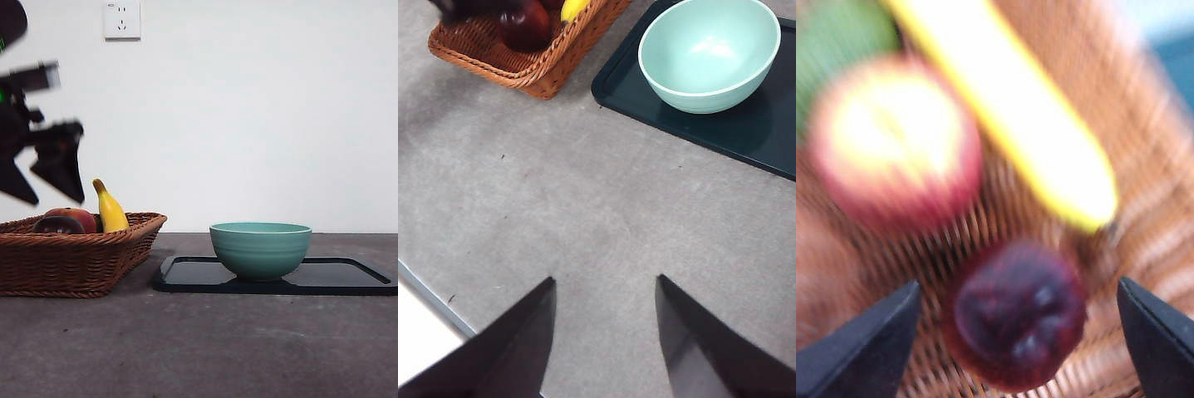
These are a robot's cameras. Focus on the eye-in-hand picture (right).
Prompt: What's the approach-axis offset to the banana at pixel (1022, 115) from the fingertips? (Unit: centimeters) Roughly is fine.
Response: 9 centimeters

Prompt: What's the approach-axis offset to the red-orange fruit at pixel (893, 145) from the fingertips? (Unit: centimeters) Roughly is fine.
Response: 4 centimeters

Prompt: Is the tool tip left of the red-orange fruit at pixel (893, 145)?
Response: no

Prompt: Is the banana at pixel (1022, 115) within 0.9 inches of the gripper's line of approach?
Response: no

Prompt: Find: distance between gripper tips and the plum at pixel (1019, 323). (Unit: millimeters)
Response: 20 millimeters

